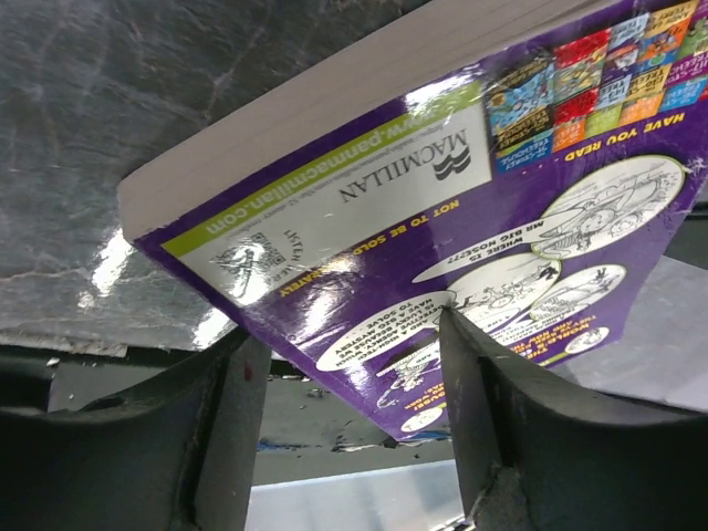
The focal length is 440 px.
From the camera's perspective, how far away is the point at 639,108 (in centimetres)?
9.6

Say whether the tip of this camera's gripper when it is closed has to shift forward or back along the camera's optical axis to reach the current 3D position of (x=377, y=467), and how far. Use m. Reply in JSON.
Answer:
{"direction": "forward", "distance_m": 0.186}

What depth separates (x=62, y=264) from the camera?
0.338 ft

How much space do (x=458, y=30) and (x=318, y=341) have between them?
0.088 m

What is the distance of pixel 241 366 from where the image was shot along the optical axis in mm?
104

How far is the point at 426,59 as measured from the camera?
0.078 metres

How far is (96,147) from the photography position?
0.281ft

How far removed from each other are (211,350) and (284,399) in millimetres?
98

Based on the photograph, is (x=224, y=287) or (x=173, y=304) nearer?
(x=224, y=287)

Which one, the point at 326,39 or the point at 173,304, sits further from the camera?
the point at 173,304

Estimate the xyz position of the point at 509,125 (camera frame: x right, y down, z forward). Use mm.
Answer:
(31, -29, 88)

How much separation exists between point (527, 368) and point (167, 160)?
8.8 cm

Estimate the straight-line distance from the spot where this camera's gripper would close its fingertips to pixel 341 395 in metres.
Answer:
0.033

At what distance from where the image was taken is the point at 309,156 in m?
0.080

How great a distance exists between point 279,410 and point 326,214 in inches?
5.42

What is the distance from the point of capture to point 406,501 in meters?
0.484

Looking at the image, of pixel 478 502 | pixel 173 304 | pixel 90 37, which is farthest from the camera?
pixel 173 304

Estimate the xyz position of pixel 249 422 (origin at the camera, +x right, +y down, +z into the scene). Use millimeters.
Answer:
(-28, 39, 109)

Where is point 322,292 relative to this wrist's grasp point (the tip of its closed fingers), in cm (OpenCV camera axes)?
(-0.8, -1.2, -3.7)

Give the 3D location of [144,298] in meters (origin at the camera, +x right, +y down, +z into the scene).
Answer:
(-0.060, 0.009, 0.121)

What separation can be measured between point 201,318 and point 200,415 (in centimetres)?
6.4

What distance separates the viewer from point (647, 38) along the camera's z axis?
0.268 ft

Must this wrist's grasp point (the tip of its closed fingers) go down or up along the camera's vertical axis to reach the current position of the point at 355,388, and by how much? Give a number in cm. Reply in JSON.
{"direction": "down", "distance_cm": 2.7}

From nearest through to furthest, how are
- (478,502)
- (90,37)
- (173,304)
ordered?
(90,37) < (478,502) < (173,304)

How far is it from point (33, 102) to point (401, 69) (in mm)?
66

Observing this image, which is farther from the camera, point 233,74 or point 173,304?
point 173,304

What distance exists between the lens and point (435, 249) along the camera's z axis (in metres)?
0.113
